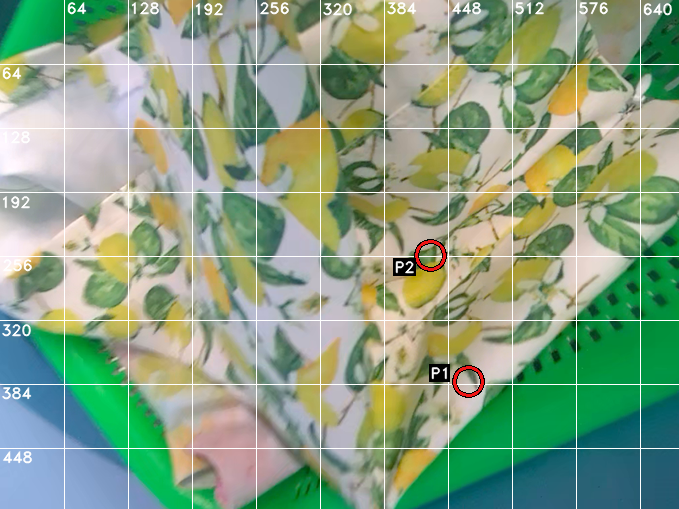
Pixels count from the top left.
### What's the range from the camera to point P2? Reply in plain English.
The scene depth at point P2 is 20.6 centimeters.

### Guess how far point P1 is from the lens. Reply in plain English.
Looking through the camera, point P1 is about 17.6 centimeters away.

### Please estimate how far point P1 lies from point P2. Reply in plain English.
From point P1 to point P2 it is 5.2 centimeters.

